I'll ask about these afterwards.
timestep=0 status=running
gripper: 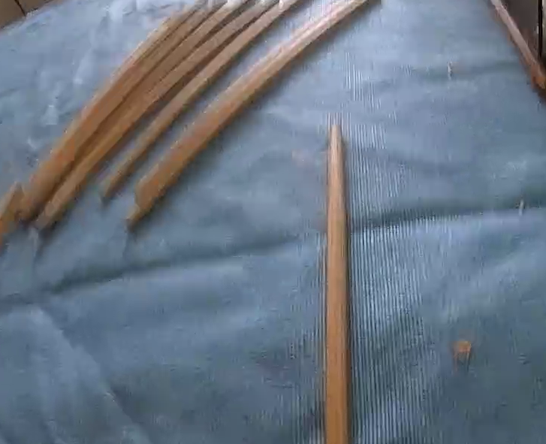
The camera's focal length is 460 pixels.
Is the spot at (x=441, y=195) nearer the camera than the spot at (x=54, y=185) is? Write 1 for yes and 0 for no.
1
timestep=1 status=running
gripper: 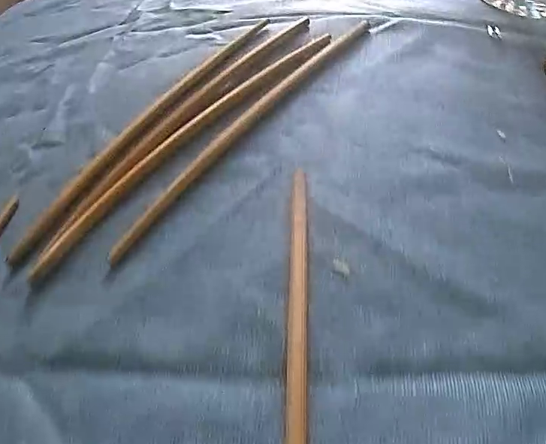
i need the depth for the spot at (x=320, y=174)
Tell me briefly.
Depth: 210 millimeters.
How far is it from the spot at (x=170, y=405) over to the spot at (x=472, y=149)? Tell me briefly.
roughly 181 millimeters
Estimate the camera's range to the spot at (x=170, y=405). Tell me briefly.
About 145 millimeters from the camera.
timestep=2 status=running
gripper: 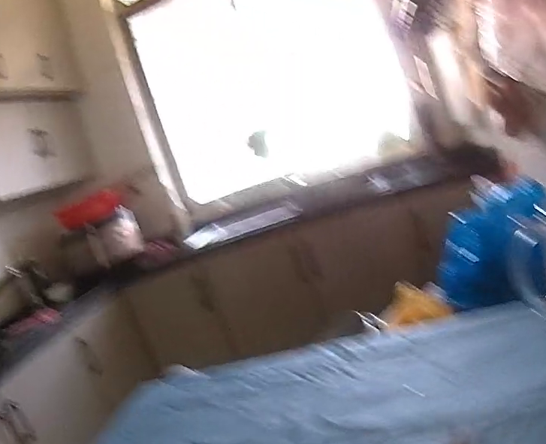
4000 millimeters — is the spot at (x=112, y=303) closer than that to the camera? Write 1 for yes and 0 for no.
1
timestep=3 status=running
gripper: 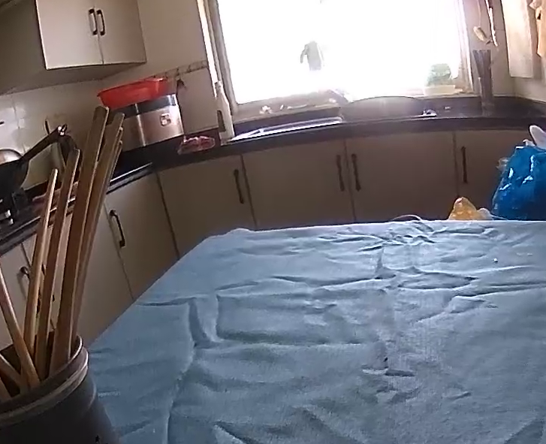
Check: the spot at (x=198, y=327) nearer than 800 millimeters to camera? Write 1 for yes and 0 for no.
1
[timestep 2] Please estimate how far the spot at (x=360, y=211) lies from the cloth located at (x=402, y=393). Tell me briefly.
~1066 millimeters
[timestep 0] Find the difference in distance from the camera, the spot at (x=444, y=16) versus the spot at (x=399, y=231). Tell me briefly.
Just about 99 millimeters.
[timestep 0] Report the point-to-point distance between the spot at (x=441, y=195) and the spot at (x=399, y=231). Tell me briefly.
24 millimeters or so.
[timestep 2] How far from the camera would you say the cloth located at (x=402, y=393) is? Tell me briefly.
About 430 millimeters.
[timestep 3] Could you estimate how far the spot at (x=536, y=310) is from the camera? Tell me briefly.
Roughly 354 millimeters from the viewpoint.
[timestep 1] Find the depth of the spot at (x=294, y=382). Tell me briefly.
Roughly 145 millimeters from the viewpoint.
